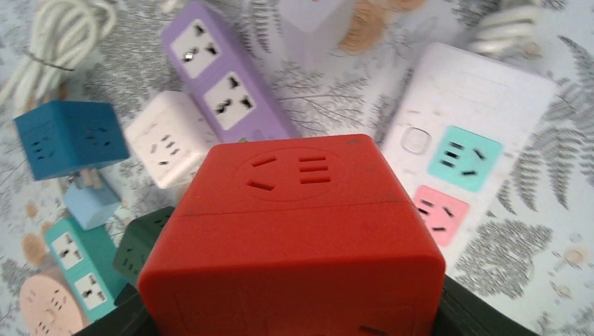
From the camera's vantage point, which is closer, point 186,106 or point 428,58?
point 428,58

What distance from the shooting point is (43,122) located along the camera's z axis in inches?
10.07

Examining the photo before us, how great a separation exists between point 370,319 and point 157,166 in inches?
8.16

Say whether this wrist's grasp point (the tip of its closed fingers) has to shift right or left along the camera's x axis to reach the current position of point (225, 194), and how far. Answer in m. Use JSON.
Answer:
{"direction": "left", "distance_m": 0.021}

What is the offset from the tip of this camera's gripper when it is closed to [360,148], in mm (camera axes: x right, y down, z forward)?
(19, -41, 4)

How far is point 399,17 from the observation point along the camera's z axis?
0.706ft

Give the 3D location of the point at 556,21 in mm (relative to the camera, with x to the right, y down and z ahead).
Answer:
(164, -95, 189)

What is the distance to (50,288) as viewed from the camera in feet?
1.100

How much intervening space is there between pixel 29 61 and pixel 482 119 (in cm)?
38.3

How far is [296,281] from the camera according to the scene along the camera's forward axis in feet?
0.197

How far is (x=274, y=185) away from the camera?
8.2 centimetres

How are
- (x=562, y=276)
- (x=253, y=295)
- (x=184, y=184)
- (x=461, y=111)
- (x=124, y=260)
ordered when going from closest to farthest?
1. (x=253, y=295)
2. (x=461, y=111)
3. (x=562, y=276)
4. (x=124, y=260)
5. (x=184, y=184)

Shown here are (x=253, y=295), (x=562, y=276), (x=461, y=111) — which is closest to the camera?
(x=253, y=295)

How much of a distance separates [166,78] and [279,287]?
274 mm

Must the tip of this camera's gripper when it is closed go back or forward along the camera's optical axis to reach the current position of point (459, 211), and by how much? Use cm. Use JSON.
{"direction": "forward", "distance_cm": 10.0}

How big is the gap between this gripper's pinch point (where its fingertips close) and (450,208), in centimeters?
14.2

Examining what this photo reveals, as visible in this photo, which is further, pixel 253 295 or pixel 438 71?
pixel 438 71

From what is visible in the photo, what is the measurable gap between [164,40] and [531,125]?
10.49 inches

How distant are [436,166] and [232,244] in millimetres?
169

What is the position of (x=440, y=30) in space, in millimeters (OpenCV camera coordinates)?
(100, -98, 209)

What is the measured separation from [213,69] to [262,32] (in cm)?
5.3

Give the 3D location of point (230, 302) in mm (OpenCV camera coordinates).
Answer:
(-14, 27, 62)

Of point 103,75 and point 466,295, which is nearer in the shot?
point 466,295

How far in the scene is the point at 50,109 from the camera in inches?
9.88

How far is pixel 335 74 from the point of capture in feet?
0.771

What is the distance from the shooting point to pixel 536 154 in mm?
203

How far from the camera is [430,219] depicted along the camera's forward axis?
0.202m
